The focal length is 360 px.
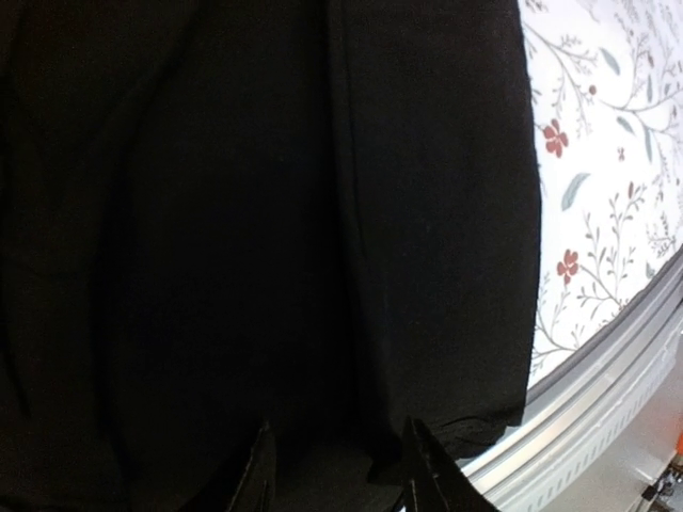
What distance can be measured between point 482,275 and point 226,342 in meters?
0.090

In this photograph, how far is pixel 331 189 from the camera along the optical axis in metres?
0.099

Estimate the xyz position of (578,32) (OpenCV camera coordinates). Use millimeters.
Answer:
(125, -114, 137)

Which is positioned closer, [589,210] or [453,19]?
[453,19]

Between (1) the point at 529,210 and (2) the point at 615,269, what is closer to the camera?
(1) the point at 529,210

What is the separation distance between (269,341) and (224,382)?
0.018 metres

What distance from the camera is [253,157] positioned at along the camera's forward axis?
9.0 cm

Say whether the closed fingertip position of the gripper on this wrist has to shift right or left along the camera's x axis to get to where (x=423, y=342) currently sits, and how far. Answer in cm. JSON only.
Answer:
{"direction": "right", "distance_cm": 2.9}

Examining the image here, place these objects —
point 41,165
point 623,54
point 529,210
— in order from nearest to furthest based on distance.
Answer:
point 41,165 < point 529,210 < point 623,54

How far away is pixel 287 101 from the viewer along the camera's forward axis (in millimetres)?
91

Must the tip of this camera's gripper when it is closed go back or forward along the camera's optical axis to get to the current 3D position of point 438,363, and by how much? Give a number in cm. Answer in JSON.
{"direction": "forward", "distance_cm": 3.0}

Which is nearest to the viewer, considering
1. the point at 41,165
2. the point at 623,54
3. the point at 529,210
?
the point at 41,165

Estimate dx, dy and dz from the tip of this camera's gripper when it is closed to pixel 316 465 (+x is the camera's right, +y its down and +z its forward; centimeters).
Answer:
(-0.8, 2.4, 1.9)

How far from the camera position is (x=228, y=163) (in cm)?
8.8

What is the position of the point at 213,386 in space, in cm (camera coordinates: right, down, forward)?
(-3.6, 3.9, 9.6)

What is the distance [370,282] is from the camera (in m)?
0.106

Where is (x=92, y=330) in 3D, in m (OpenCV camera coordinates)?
(-0.065, 0.021, 0.080)

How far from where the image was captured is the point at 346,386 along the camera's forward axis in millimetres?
111

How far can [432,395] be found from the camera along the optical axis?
4.94 inches

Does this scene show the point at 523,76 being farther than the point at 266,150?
Yes

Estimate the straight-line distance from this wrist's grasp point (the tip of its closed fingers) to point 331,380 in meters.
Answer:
0.019

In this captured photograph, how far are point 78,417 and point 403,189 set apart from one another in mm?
119

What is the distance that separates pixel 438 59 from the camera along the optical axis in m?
0.103

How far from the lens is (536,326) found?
156mm

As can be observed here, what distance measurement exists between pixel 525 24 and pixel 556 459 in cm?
26.5

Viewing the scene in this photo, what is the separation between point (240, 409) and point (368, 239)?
0.064 meters

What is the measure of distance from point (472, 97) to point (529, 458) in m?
0.208
